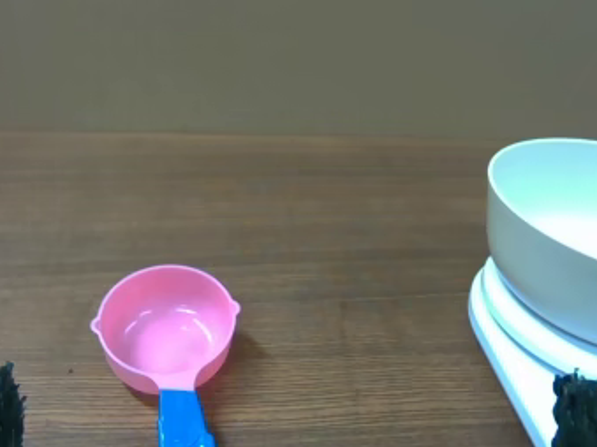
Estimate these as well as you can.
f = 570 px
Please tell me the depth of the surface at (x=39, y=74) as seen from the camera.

56.7cm

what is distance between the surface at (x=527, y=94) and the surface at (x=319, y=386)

45.0cm

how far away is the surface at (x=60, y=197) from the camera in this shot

47.9cm

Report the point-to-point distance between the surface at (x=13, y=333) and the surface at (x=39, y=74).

32.2cm

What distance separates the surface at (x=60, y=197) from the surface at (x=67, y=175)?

4.1cm

